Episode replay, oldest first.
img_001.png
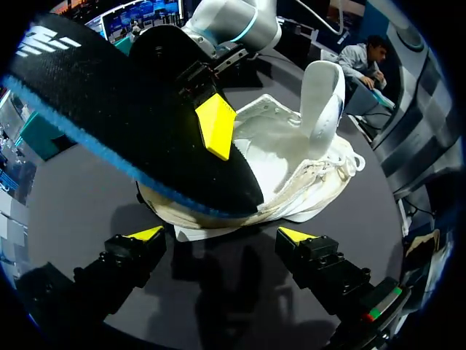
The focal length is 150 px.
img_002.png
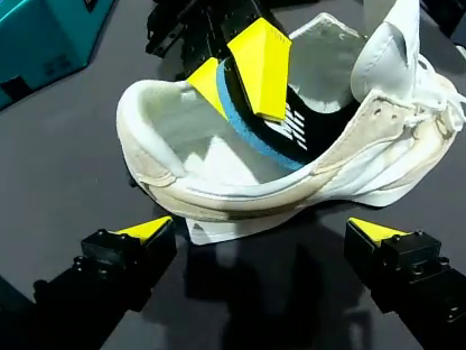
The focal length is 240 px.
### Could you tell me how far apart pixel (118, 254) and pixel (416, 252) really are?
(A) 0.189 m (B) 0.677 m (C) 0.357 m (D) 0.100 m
(D)

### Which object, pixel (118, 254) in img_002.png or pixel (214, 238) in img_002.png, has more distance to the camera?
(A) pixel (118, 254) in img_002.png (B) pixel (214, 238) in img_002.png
(B)

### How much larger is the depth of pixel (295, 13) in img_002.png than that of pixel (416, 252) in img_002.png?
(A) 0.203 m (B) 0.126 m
(A)

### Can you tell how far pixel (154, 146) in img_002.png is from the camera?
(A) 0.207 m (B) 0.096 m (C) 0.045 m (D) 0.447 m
(B)

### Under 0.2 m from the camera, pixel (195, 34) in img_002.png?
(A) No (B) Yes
(B)

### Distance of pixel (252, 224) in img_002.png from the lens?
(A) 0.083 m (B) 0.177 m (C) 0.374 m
(B)

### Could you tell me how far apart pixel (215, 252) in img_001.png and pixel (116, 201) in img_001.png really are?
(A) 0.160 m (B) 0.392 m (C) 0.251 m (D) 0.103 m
(A)

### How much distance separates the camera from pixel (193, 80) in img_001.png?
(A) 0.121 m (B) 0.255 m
(A)

